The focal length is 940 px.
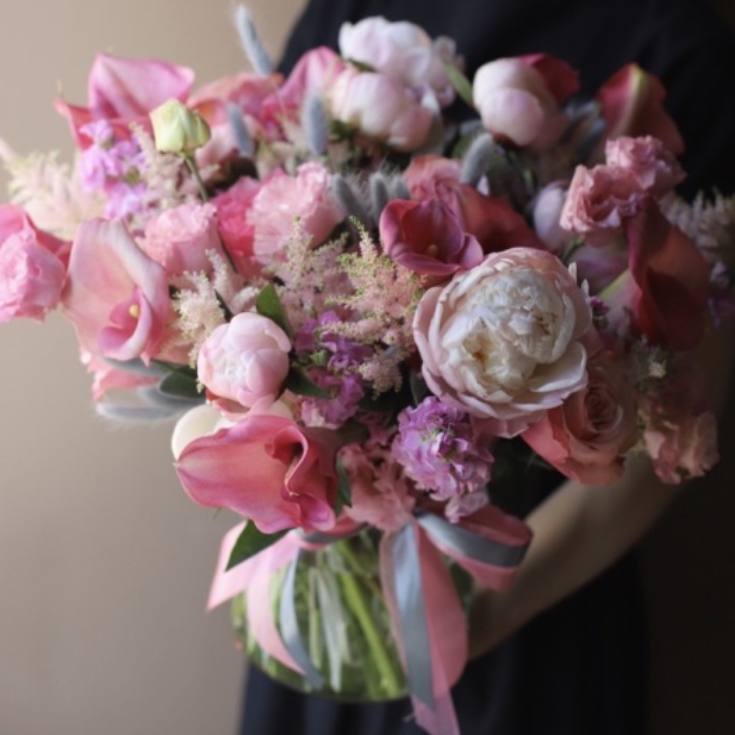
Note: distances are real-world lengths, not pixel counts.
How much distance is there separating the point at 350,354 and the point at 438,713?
1.12 feet

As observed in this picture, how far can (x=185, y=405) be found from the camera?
1.96 ft

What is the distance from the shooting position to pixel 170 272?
0.52 m

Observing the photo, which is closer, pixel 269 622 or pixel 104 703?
pixel 269 622

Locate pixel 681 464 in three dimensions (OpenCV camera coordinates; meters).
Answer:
(0.19, 0.06, 0.58)

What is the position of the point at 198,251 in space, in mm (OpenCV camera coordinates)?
(-94, -64, 520)

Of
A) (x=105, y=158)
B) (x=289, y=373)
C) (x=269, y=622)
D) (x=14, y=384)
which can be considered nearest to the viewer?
(x=289, y=373)

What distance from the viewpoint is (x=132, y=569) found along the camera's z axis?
3.59 ft

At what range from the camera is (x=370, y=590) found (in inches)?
28.7

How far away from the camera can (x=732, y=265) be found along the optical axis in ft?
2.13

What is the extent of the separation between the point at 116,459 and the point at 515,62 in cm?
66

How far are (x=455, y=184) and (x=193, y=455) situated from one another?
23cm

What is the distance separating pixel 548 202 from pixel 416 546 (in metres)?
0.26

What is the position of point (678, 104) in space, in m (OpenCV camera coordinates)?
(0.29, -0.24, 0.86)

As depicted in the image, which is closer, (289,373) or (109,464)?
(289,373)

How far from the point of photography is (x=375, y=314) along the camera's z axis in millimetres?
486

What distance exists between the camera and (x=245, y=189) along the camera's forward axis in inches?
23.1

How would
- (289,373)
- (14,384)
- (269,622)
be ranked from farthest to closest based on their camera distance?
(14,384), (269,622), (289,373)

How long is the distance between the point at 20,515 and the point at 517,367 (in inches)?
29.9

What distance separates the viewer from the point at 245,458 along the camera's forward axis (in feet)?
1.53

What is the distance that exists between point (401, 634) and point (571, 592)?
215 millimetres

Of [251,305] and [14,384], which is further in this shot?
[14,384]

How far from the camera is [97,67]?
64 centimetres
